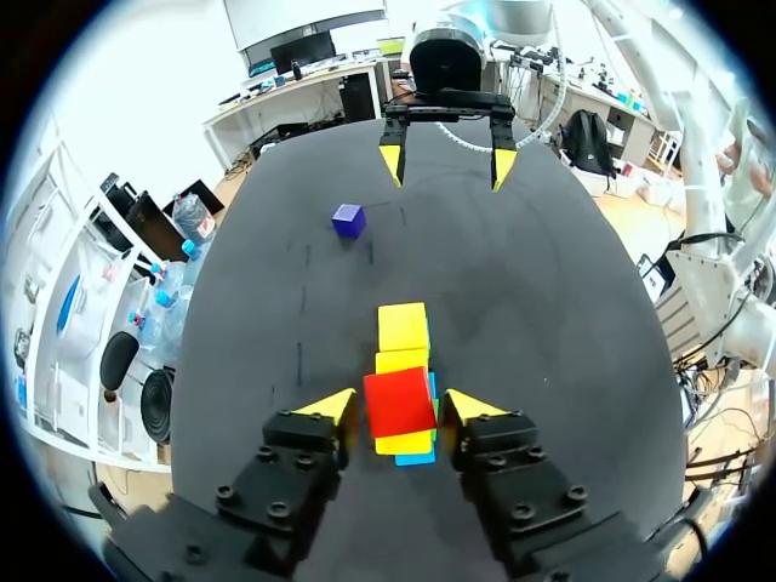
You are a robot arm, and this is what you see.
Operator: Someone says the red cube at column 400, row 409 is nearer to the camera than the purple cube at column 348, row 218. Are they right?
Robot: Yes.
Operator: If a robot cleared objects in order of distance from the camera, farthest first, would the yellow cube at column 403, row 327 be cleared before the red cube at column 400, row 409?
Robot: Yes.
